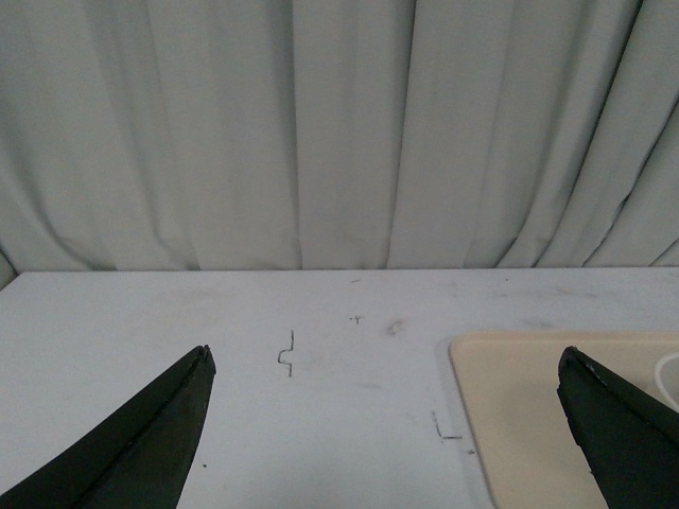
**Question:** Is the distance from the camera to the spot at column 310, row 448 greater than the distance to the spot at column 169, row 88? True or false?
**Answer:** false

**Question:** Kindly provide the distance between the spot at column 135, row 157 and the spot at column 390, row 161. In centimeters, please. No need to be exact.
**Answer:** I'd say 30cm.

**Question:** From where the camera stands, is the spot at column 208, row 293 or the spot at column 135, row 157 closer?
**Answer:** The spot at column 135, row 157, by the look of it.

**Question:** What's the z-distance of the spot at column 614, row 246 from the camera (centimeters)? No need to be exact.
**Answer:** 58cm or so.

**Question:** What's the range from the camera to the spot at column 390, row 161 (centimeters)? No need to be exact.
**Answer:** Looks like 49cm.

